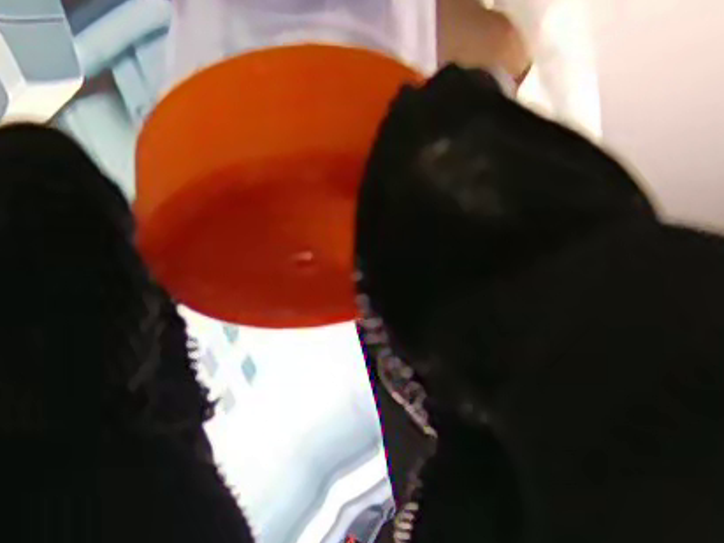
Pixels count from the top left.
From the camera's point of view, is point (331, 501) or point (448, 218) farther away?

Probably point (331, 501).

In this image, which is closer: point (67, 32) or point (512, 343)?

Point (512, 343) is the nearer one.

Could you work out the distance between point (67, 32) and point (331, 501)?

I'd say 788 mm.

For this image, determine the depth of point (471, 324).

I'd estimate 79 mm.

